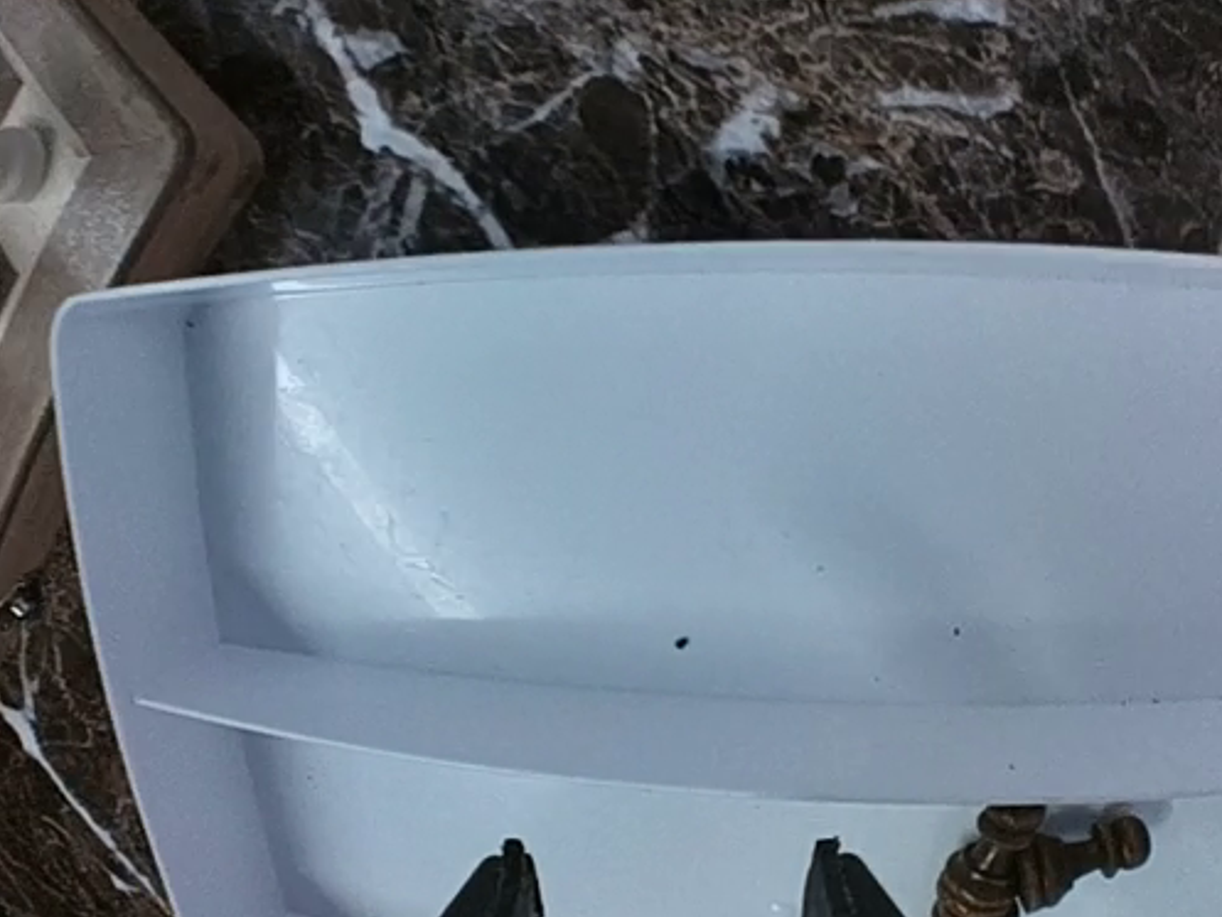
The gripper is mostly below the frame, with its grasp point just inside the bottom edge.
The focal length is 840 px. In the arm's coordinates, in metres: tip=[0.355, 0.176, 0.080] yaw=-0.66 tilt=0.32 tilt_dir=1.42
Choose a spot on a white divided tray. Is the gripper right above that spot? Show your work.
White divided tray: pixel (660, 564)
Going straight down, the gripper lands at: (711, 741)
Gap right in the image ≈ -0.011 m
Gap up in the image ≈ 0.024 m
Image right, in the arm's axes = (cos(yaw), sin(yaw)) = (cos(-0.66), sin(-0.66)) = (0.790, -0.613)
Image up, in the arm's axes = (-sin(yaw), cos(yaw)) = (0.613, 0.790)
Move = gap right × image right + gap up × image up = -0.011 × (0.790, -0.613) + 0.024 × (0.613, 0.790) = (0.006, 0.026) m
Goal = tip + move = (0.355, 0.176) + (0.006, 0.026) = (0.361, 0.202) m
Length of the move = √(0.006² + 0.026²) = 0.027 m
Lined up (within 0.02 m)? 0.027 ≥ 0.02, so no
